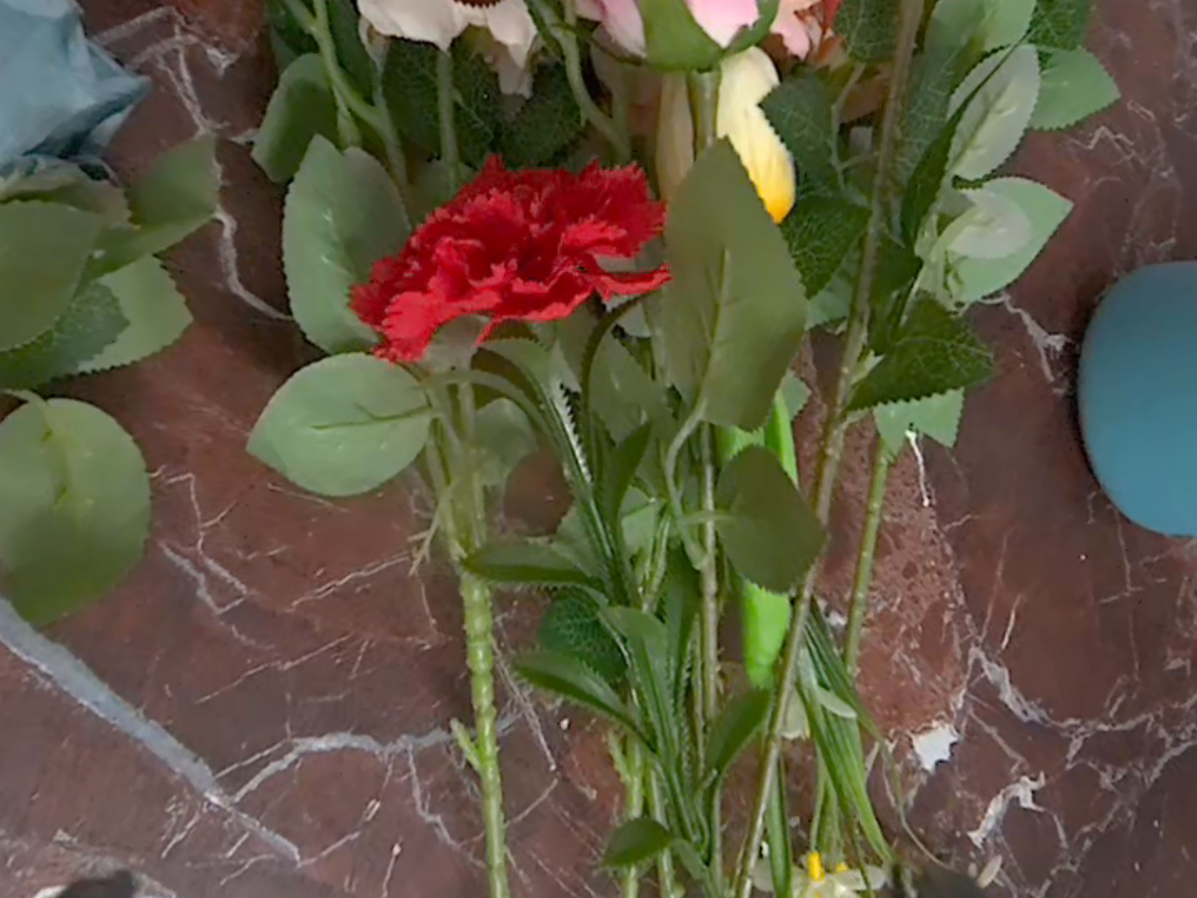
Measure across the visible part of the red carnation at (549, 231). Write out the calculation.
True span: about 6.8 cm
Opposite edges: (358, 287), (654, 201)
Apparent span = sqrt((654 - 358)^2 + (287 - 201)^2) = 308 px
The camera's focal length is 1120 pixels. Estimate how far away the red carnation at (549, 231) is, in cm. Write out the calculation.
Distance from the camera = focal length * true span / apparent span = 1120 * 6.8 / 308 = 24.7 cm
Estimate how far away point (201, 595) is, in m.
0.280
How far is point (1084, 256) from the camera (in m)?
0.451
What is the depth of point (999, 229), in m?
0.323
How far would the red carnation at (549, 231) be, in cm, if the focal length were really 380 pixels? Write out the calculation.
Distance from the camera = focal length * true span / apparent span = 380 * 6.8 / 308 = 8.4 cm
